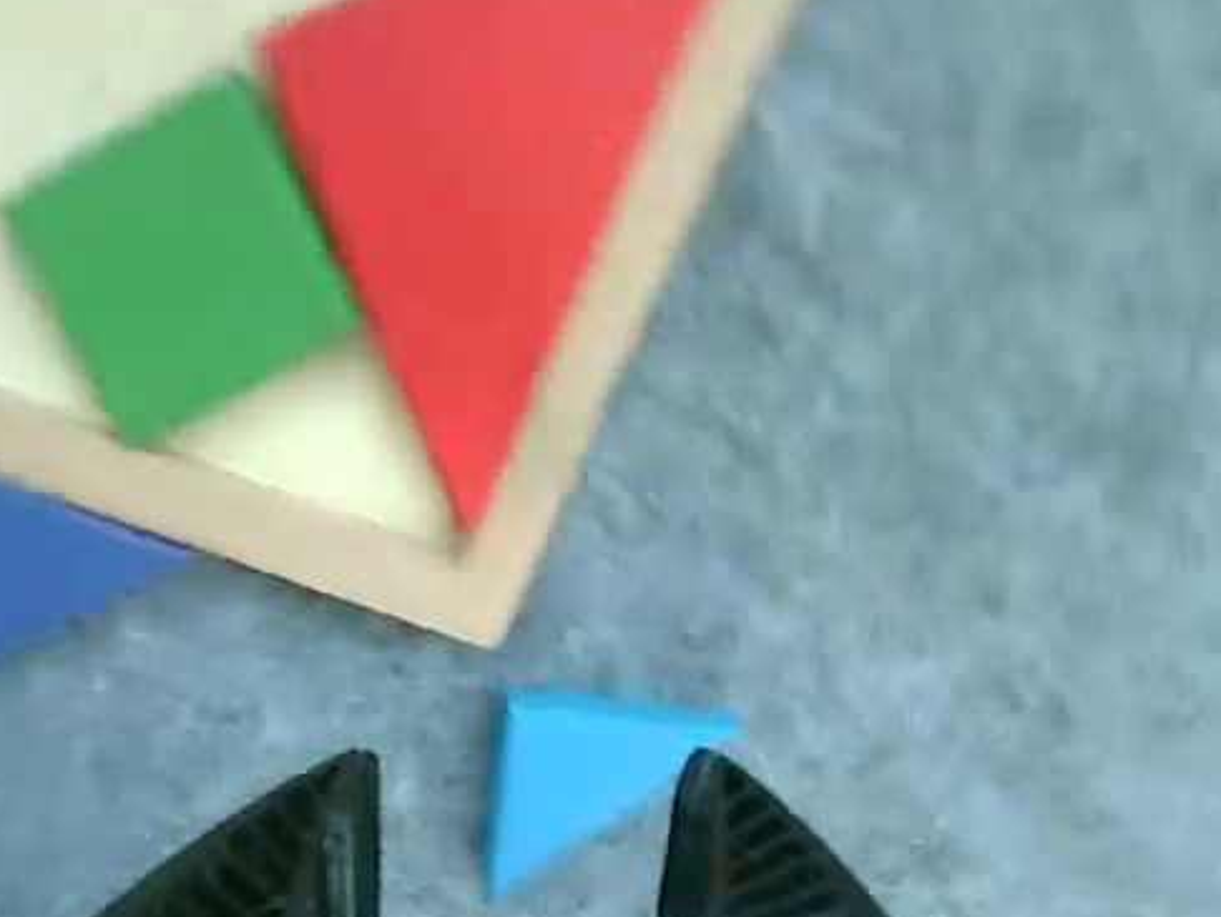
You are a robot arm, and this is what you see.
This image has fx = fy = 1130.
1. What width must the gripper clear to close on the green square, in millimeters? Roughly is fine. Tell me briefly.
The green square measures 36 millimeters across.
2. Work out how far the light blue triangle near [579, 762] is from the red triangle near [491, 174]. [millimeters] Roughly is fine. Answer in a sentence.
The distance of the light blue triangle near [579, 762] from the red triangle near [491, 174] is about 82 millimeters.
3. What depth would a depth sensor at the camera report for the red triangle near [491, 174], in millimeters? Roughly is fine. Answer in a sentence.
From where the picture was taken, the red triangle near [491, 174] is about 142 millimeters away.
